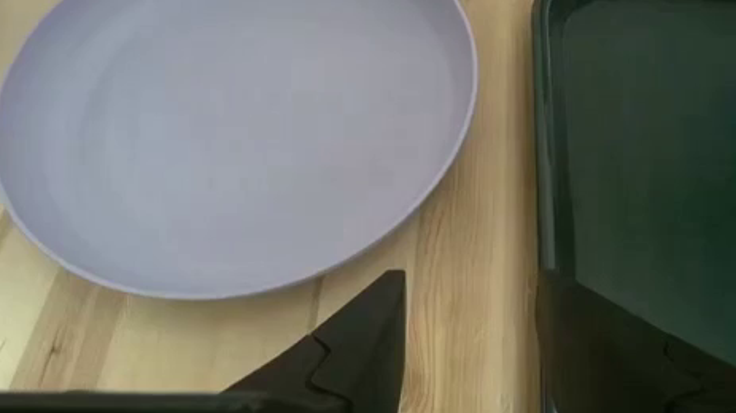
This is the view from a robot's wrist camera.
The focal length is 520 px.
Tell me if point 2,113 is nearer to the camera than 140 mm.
Nope.

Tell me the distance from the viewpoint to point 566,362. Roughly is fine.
85 mm.

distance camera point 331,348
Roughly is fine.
71 mm.

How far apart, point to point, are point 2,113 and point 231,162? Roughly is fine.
115 mm.

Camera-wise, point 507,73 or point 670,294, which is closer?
Point 670,294.

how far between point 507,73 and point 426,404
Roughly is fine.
192 mm.

